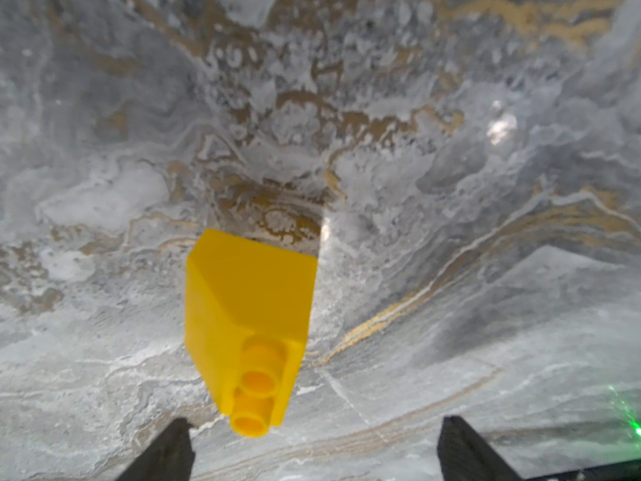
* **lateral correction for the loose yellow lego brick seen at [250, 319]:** left 15 millimetres
